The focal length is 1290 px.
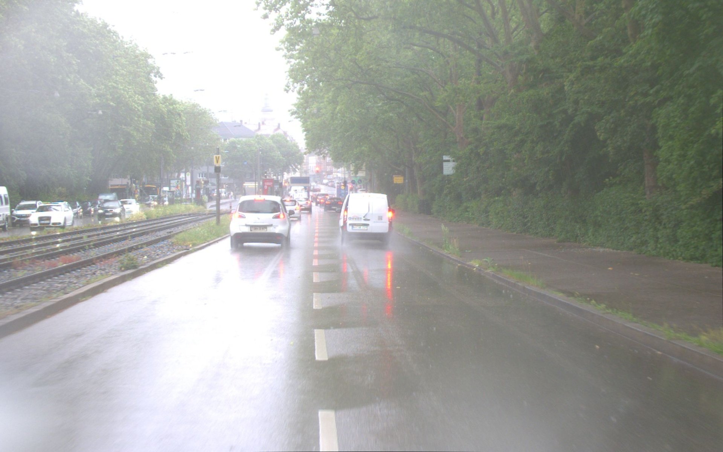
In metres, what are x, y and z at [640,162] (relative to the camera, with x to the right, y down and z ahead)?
(7.51, -1.58, 34.43)

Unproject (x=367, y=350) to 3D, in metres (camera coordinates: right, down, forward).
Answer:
(0.09, 1.34, 13.48)

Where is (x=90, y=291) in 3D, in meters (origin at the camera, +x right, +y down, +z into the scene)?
(-4.13, 1.07, 19.86)

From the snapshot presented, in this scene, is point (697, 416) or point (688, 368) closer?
point (697, 416)

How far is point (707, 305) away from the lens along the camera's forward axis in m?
17.1

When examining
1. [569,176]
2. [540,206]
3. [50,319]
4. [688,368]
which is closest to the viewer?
[688,368]

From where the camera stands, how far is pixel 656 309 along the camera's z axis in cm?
1669

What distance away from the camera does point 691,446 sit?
8.26 metres

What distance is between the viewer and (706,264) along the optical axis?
2701cm

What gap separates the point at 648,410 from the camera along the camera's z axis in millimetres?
9682

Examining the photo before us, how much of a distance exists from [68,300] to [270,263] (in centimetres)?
2084

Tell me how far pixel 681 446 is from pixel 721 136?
1662 cm

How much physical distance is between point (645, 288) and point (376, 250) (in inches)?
870

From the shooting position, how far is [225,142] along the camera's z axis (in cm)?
5419

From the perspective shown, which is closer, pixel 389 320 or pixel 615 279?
pixel 389 320

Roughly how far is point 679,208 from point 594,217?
10.4 metres

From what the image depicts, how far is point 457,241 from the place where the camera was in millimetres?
36551

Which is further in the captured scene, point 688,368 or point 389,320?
point 389,320

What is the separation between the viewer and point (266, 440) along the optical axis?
27.2ft

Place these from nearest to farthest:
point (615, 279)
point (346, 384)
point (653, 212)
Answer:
1. point (346, 384)
2. point (615, 279)
3. point (653, 212)

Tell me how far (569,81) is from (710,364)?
920 inches

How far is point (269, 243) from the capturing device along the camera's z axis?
38758 mm

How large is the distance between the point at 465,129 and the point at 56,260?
49.4m
